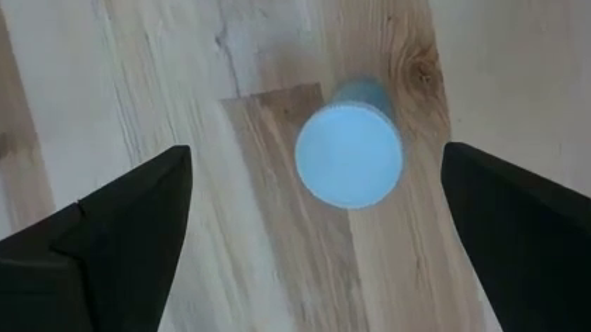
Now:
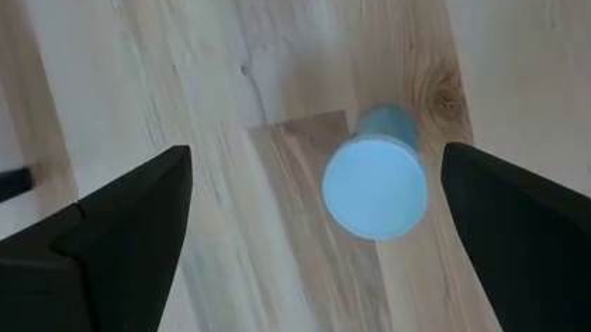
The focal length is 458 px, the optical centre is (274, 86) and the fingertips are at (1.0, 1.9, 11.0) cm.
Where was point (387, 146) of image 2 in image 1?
[361, 113]
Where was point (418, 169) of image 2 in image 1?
[393, 136]
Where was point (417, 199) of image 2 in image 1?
[390, 167]
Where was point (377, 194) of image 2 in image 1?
[350, 161]
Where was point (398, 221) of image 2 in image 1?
[372, 190]
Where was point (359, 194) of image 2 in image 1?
[332, 163]
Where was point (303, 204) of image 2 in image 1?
[276, 177]
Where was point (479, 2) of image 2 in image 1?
out of view
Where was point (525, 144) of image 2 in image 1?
[499, 119]
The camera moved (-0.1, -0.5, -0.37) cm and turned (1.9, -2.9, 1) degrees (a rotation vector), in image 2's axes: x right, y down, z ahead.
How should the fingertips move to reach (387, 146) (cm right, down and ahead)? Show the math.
In image 1: (361, 113)
Lens distortion: small
Without the rotation = (361, 113) rotated by (-1.9, 2.9, -1) degrees = (386, 127)
Parallax in y = 127 − 146 = -19 px
Pixels from centre = 127 − 86 = 41 px
Depth = (focal length × move down − pixels from centre × move ahead) / parallax = (458 × (-0.5) − 41 × (-0.37)) / (-19) = (-229 − (-15.17)) / (-19) = -213.83 / (-19) = 11.3 cm
Right of the camera = (x − centre x) × depth / focal length = (387 − 274) × 11.3 / 458 = 2.8 cm
Down from the camera = (y − centre y) × depth / focal length = (146 − 86) × 11.3 / 458 = 1.5 cm
From the fingertips = (right, down, depth) − fingertips = (2.8, 1.5, 11.3) − (1.0, 1.9, 11.0) = (1.8, -0.4, 0.3) cm
Between the fingers? yes
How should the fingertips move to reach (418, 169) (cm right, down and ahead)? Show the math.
In image 1: (393, 136)
Lens distortion: small
Without the rotation = (393, 136) rotated by (-1.9, 2.9, -1) degrees = (420, 150)
Parallax in y = 150 − 169 = -19 px
Pixels from centre = 150 − 86 = 64 px
Depth = (focal length × move down − pixels from centre × move ahead) / parallax = (458 × (-0.5) − 64 × (-0.37)) / (-19) = (-229 − (-23.68)) / (-19) = -205.32 / (-19) = 10.8 cm
Right of the camera = (x − centre x) × depth / focal length = (418 − 274) × 10.8 / 458 = 3.4 cm
Down from the camera = (y − centre y) × depth / focal length = (169 − 86) × 10.8 / 458 = 2.0 cm
From the fingertips = (right, down, depth) − fingertips = (3.4, 2.0, 10.8) − (1.0, 1.9, 11.0) = (2.4, 0.1, -0.2) cm
Between the fingers? maybe
